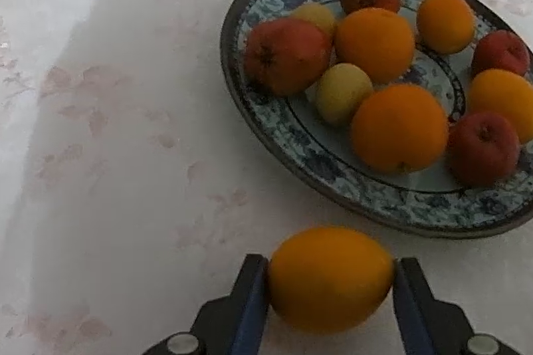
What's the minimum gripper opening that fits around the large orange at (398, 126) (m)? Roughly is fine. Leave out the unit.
0.04
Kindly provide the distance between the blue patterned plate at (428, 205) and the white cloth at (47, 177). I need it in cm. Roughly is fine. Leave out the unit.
15
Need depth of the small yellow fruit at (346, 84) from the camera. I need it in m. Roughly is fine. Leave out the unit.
0.15
